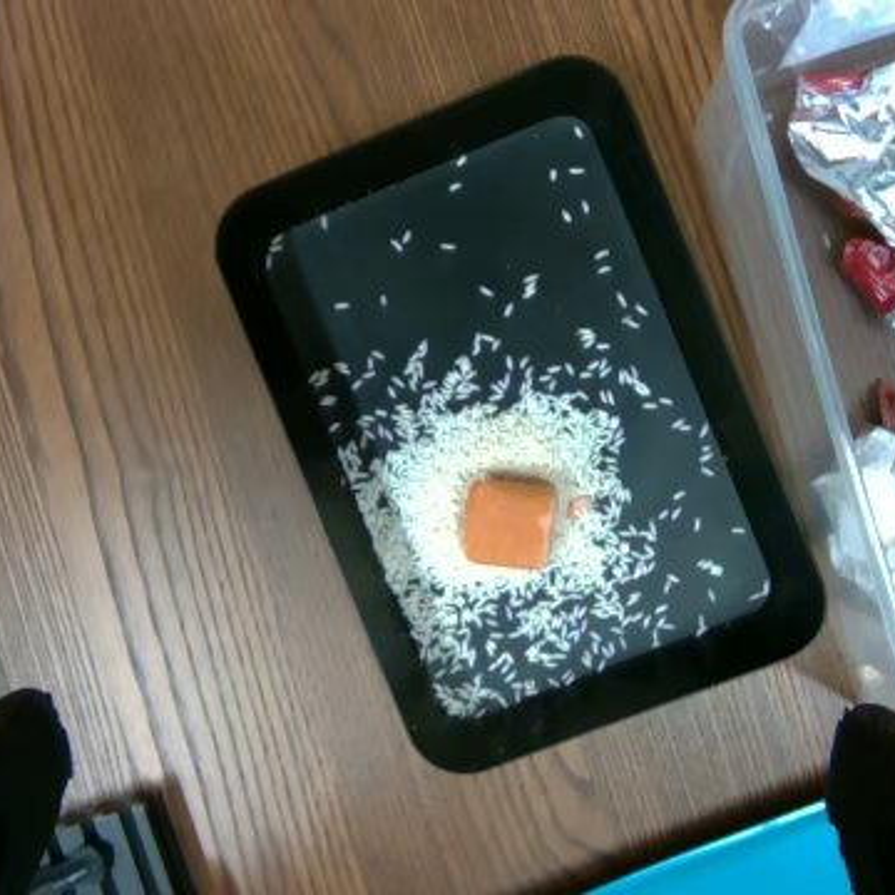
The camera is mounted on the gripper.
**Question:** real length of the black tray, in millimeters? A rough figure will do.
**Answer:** Around 290 millimetres long.

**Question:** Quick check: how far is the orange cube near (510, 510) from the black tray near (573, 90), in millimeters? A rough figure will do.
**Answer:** My estimate is 193 millimetres.

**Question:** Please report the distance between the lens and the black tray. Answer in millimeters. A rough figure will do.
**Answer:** It's about 366 millimetres away.

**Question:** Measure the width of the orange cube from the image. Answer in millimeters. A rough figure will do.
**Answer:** I'd estimate 38 millimetres.

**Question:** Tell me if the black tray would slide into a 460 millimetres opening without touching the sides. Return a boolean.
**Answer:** true

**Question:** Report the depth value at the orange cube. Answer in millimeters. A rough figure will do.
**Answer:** It's 356 millimetres away.

